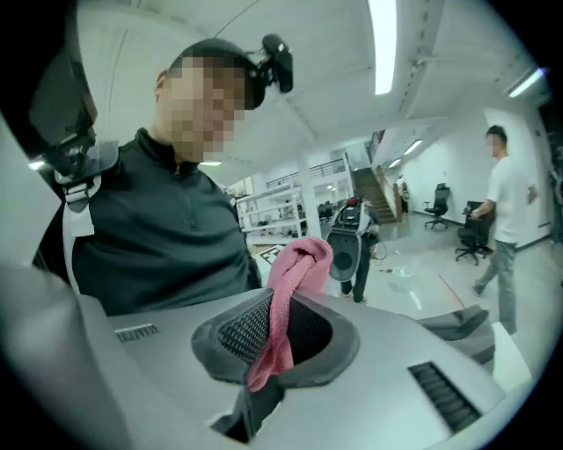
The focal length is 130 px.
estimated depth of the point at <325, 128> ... 8.9 feet
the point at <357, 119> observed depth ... 7.4 feet
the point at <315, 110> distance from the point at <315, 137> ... 2.8 feet
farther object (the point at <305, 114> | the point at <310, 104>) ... The point at <305, 114>
